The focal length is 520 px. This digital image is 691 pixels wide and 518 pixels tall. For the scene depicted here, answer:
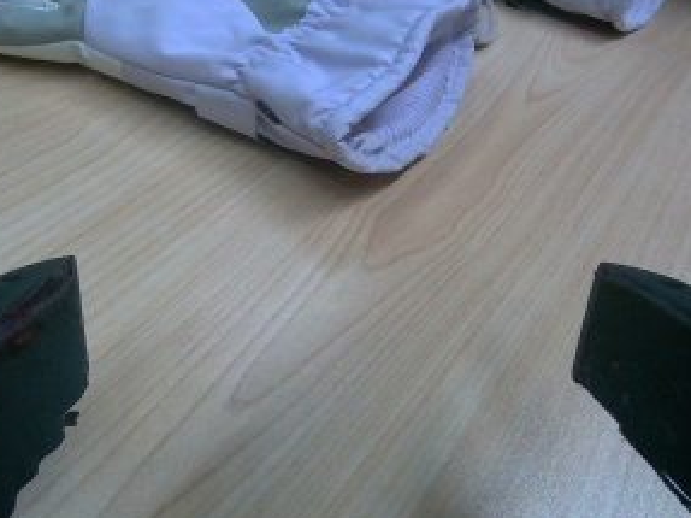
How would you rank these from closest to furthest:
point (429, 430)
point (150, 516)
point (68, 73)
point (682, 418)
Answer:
point (682, 418)
point (150, 516)
point (429, 430)
point (68, 73)

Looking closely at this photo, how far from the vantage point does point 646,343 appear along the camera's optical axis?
0.080 m

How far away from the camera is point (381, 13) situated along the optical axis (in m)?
0.201

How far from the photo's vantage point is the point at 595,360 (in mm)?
91

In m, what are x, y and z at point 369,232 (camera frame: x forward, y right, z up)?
(0.174, 0.007, 0.009)

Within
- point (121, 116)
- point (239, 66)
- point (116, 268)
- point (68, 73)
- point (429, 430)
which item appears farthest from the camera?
point (68, 73)

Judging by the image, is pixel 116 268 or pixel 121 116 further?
pixel 121 116

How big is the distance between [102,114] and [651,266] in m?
0.209

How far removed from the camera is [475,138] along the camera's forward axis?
0.216m

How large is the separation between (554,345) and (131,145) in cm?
16.2

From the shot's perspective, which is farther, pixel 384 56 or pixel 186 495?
pixel 384 56

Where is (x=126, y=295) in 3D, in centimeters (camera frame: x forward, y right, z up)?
(14.6, -6.4, -1.1)

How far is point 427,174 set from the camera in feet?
0.647

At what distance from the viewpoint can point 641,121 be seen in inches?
9.14

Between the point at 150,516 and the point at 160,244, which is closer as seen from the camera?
the point at 150,516

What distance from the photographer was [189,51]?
187mm

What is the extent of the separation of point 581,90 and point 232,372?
205mm

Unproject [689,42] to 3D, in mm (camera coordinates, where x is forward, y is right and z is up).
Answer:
(286, 172, 110)

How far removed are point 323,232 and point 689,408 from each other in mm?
114

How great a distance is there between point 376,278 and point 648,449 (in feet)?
0.292

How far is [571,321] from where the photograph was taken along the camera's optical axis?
156 millimetres

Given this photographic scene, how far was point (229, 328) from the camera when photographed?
142mm

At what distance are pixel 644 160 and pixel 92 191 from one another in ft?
0.676
